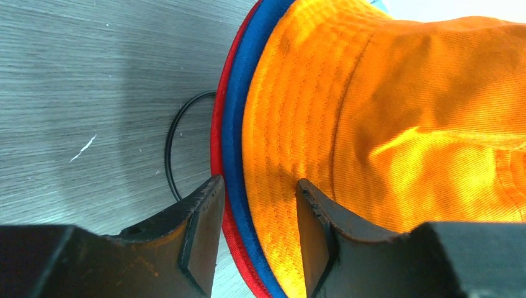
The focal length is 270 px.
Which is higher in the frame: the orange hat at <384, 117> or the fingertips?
The orange hat at <384, 117>
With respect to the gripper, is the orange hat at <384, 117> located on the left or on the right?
Right!
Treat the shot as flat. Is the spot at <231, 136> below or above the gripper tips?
Above
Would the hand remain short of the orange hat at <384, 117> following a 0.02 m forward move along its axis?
no
